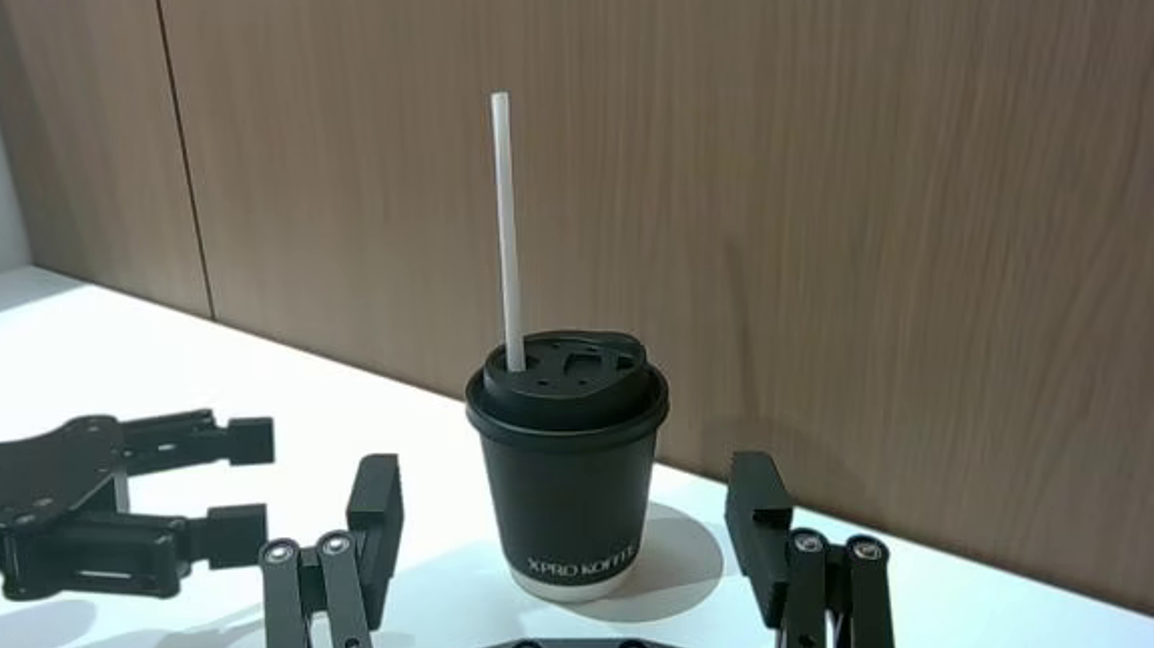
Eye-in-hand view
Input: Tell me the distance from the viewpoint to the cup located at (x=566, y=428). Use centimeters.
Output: About 32.0 cm
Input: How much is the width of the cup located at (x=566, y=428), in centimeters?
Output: About 7.1 cm
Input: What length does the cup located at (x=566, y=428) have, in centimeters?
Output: About 12.3 cm
